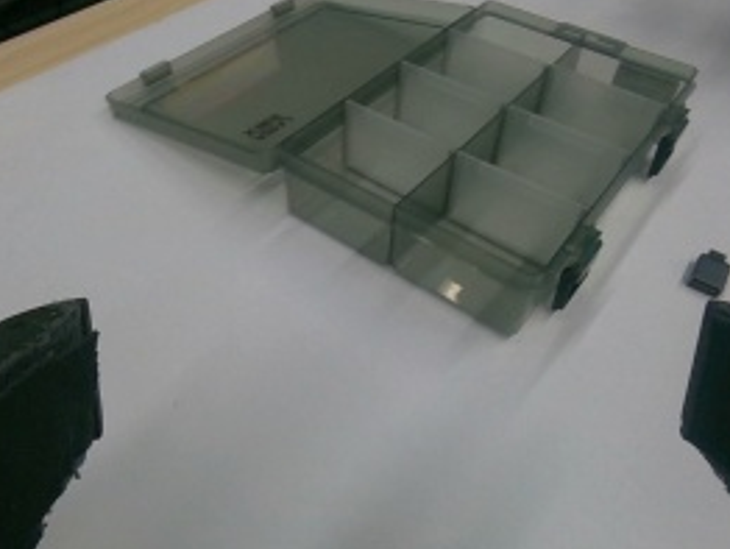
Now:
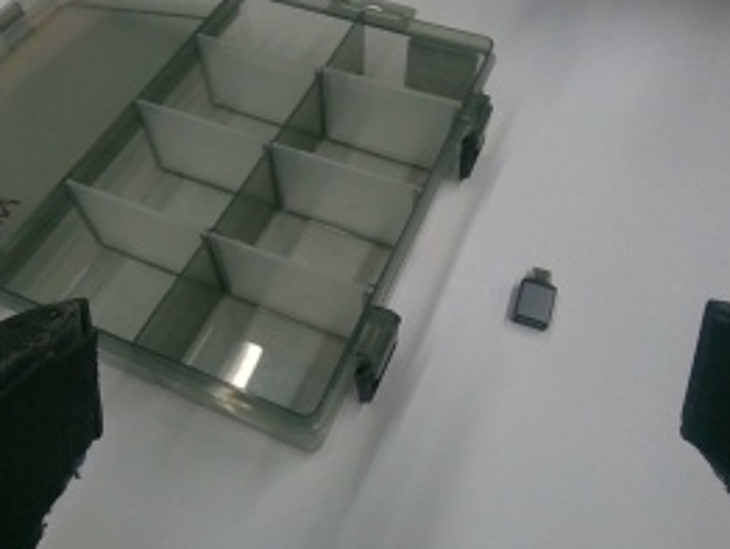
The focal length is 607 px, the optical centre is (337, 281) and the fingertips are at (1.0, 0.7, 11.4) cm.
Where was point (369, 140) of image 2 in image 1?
[580, 125]
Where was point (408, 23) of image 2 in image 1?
[621, 50]
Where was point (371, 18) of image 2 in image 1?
[590, 43]
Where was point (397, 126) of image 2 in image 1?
[606, 118]
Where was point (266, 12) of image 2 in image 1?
[498, 28]
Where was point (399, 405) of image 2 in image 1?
[582, 324]
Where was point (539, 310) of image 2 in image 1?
[714, 279]
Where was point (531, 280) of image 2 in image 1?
[709, 256]
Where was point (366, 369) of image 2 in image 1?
[572, 270]
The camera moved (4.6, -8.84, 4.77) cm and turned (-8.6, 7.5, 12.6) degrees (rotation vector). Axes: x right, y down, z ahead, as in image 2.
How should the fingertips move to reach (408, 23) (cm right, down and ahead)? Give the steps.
Same point in image 1: (621, 50)
Lens distortion: small
Without the rotation = (621, 50) rotated by (8.6, -7.5, -12.6) degrees = (480, -98)
Disparity in y = -98 - 23 = -121 px
Pixels from centre = -98 - 281 = -379 px
Depth = (focal length × move down - pixels from centre × move ahead) / disparity = (607 × (-8.84) - (-379) × 4.77) / (-121) = (-5365.88 - (-1807.83)) / (-121) = -3558.05 / (-121) = 29.4 cm
Right of the camera = (x - centre x) × depth / focal length = (408 - 337) × 29.4 / 607 = 3.4 cm
Down from the camera = (y - centre y) × depth / focal length = (23 - 281) × 29.4 / 607 = -12.5 cm
From the fingertips = (right, down, depth) - fingertips = (3.4, -12.5, 29.4) - (1.0, 0.7, 11.4) = (2.4, -13.2, 18.0) cm
Between the fingers? no
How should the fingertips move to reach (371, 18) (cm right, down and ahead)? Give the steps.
Same point in image 1: (590, 43)
Lens distortion: small
Without the rotation = (590, 43) rotated by (8.6, -7.5, -12.6) degrees = (448, -101)
Disparity in y = -101 - 18 = -119 px
Pixels from centre = -101 - 281 = -382 px
Depth = (focal length × move down - pixels from centre × move ahead) / disparity = (607 × (-8.84) - (-382) × 4.77) / (-119) = (-5365.88 - (-1822.14)) / (-119) = -3543.74 / (-119) = 29.8 cm
Right of the camera = (x - centre x) × depth / focal length = (371 - 337) × 29.8 / 607 = 1.7 cm
Down from the camera = (y - centre y) × depth / focal length = (18 - 281) × 29.8 / 607 = -12.9 cm
From the fingertips = (right, down, depth) - fingertips = (1.7, -12.9, 29.8) - (1.0, 0.7, 11.4) = (0.7, -13.6, 18.4) cm
Between the fingers? no
